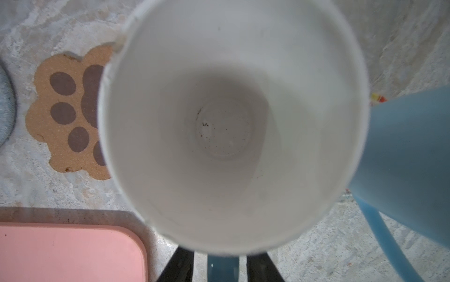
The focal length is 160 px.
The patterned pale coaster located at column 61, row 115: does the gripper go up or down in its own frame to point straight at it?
The gripper should go up.
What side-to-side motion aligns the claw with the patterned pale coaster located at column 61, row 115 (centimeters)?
Maybe 15.0 centimeters to the left.
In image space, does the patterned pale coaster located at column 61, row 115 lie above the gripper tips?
Yes.
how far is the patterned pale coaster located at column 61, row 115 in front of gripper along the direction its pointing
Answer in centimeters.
The patterned pale coaster located at column 61, row 115: 9.4 centimeters.
